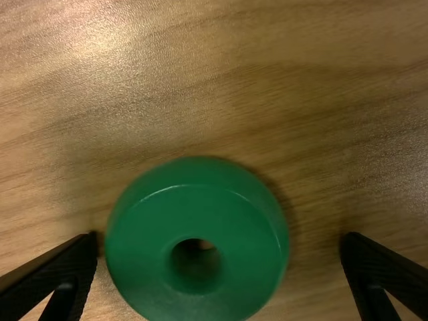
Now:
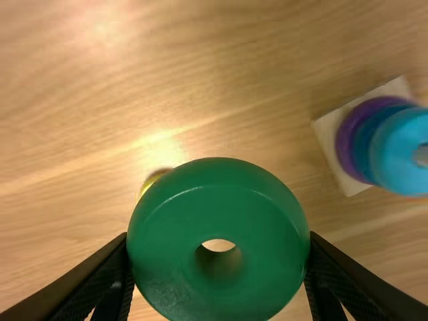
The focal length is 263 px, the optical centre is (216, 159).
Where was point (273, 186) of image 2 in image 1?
on the gripper
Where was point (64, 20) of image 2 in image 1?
out of view
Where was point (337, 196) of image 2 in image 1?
out of view
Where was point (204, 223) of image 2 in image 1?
moved
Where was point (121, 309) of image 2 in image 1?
on the gripper
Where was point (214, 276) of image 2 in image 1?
on the gripper
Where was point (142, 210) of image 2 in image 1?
on the gripper
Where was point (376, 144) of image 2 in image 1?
out of view
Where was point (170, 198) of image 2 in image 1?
moved
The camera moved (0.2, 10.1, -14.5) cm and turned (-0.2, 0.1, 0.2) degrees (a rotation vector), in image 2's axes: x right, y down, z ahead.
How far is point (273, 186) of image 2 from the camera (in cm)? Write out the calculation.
Match in image 1: it moves with the camera, so can't triangulate
Depth ≈ 7.7 cm
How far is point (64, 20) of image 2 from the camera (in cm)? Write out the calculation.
Match in image 1: out of view, so can't triangulate
Depth ≈ 22.5 cm
